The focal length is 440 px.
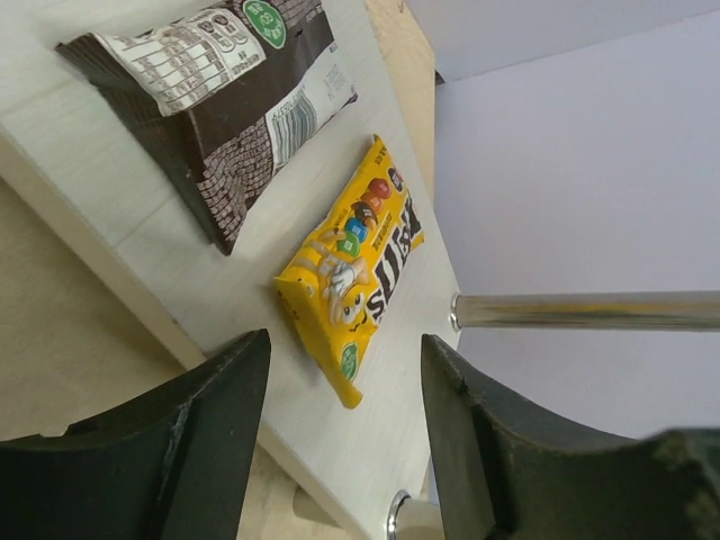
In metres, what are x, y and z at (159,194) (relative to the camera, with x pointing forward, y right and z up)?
(0.120, -0.057, 0.022)

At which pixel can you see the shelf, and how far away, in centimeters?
[124,203], 11.1 centimeters

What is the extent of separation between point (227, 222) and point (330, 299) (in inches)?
1.84

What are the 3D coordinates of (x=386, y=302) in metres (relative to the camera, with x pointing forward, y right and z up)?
(0.187, 0.008, -0.012)

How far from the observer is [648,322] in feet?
0.910

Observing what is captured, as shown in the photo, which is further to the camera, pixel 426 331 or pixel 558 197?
pixel 558 197

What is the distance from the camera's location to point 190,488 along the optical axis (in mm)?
82

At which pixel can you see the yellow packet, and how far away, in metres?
[354, 264], 0.165 metres

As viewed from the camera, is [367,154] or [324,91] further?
[367,154]

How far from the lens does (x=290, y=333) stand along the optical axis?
0.544 feet

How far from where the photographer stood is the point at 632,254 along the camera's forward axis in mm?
447

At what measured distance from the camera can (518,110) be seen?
538 millimetres

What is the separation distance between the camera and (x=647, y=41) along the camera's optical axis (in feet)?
1.571

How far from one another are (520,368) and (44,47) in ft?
1.570

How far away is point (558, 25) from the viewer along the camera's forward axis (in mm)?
483

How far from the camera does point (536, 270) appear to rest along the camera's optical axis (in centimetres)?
49.2

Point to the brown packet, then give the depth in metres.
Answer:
(219, 107), 0.113 metres

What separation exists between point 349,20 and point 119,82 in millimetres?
150

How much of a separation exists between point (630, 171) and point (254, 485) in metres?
0.467

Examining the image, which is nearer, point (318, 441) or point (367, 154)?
point (318, 441)
